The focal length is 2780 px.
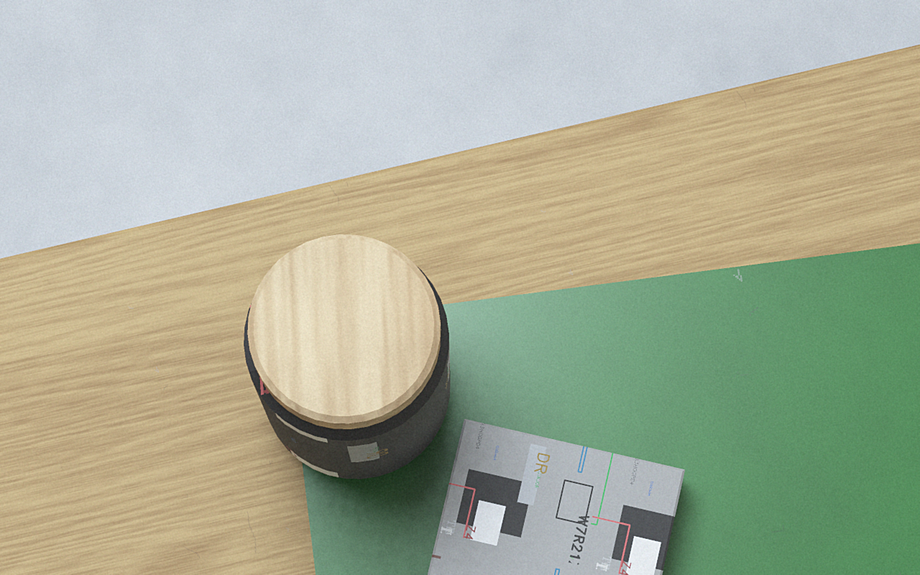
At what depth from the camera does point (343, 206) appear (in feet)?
3.285

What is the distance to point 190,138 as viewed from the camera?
5.414ft

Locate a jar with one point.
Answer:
[349,356]

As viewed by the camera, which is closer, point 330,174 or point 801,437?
point 801,437

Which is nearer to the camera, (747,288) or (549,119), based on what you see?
(747,288)

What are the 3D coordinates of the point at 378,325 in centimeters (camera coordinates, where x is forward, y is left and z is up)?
(87.4, 2.6, -1.2)

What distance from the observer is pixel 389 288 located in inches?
34.51

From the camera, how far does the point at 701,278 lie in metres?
0.993

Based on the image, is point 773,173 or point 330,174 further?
point 330,174

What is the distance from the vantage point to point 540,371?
0.987 metres

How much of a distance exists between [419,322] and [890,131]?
8.85 inches

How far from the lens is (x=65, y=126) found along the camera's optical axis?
165.2 cm

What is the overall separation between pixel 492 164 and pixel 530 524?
0.136 meters

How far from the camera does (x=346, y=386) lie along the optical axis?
0.870 m

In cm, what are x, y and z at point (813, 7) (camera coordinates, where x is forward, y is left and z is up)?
(166.7, -21.2, 16.8)

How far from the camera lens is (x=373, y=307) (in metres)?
0.875
